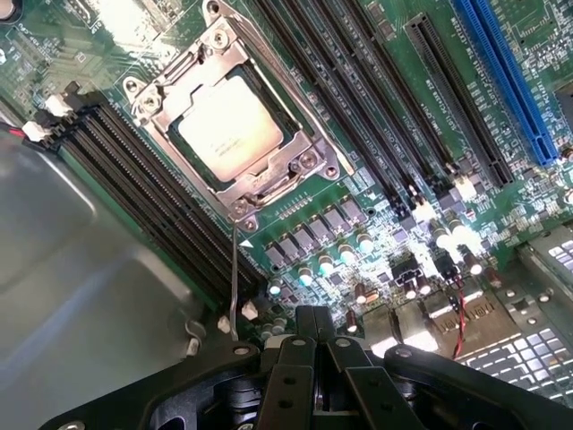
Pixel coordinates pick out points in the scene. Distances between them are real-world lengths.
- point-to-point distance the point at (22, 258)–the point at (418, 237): 0.199 meters
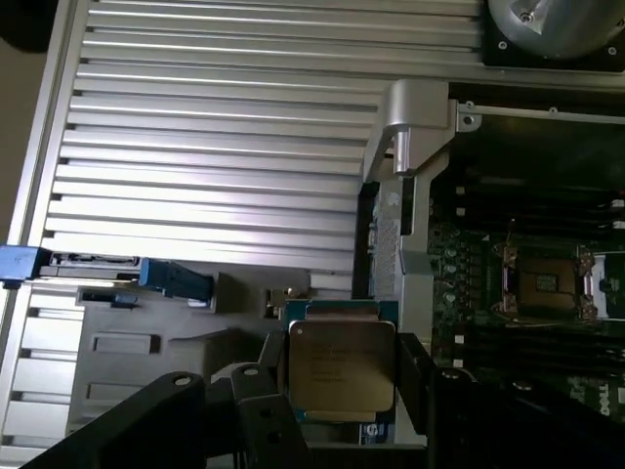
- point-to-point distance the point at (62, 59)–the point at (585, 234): 0.583 meters
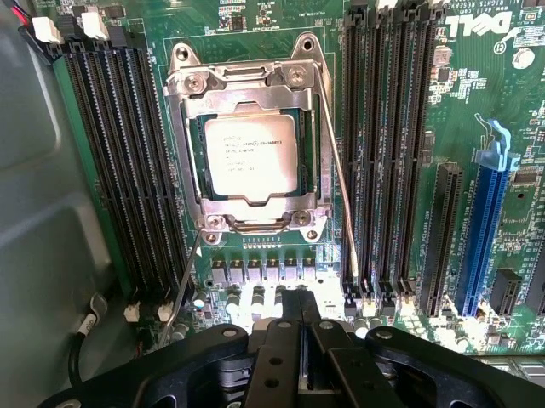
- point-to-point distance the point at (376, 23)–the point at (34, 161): 0.158 meters
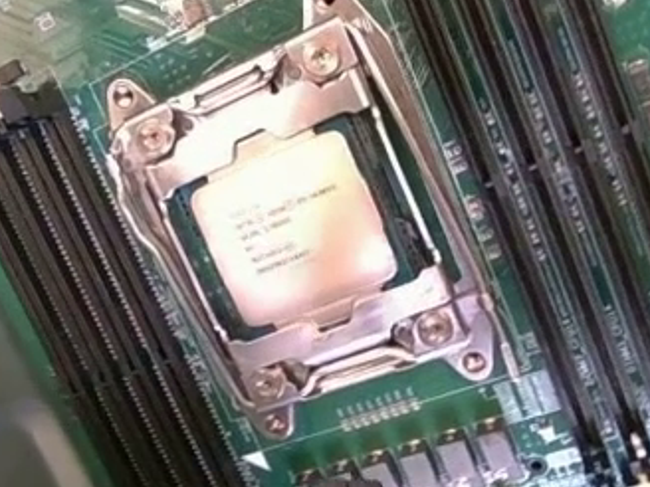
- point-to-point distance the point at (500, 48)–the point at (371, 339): 0.075 meters
